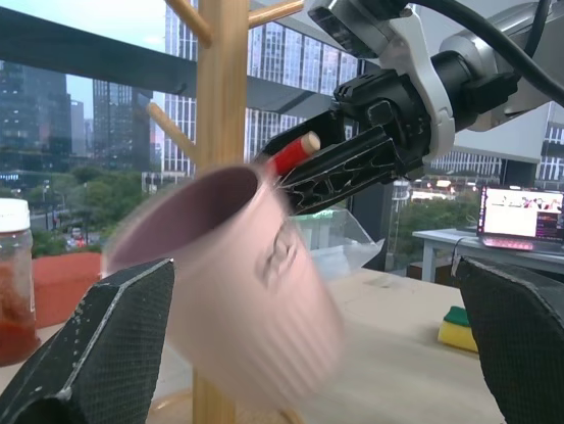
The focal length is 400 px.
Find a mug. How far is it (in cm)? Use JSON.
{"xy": [240, 277], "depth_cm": 15.2}
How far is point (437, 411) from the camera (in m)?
0.324
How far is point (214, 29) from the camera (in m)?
0.206
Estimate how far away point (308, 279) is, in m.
0.178
